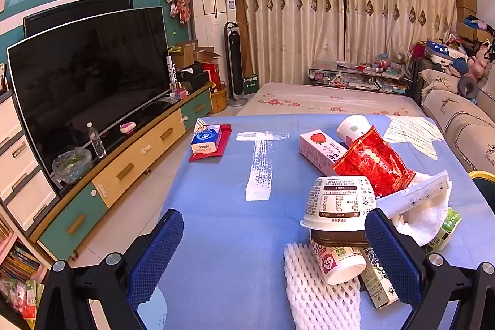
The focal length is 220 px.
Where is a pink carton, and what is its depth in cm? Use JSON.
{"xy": [319, 151], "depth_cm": 36.6}
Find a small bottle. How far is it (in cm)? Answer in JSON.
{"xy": [340, 263], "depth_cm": 19.8}
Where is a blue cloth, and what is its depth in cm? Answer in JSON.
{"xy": [219, 238], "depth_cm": 26.9}
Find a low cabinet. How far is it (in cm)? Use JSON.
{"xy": [128, 166], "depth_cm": 121.4}
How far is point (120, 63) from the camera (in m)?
1.274
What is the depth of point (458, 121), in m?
1.146
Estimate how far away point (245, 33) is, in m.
2.475
